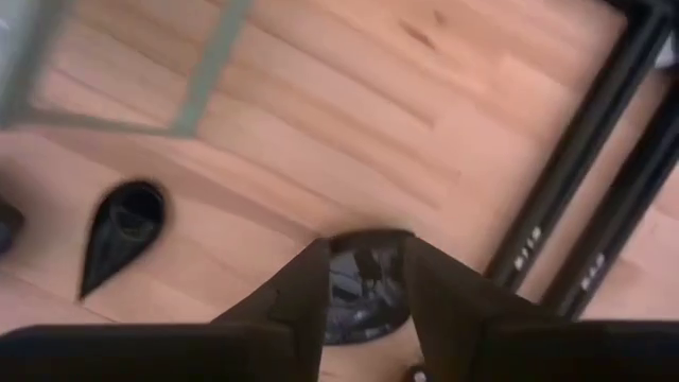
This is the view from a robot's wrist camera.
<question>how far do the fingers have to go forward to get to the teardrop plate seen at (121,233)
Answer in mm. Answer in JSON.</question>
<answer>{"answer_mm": 126}</answer>
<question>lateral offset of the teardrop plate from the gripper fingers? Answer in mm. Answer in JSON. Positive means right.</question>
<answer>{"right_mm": -168}</answer>
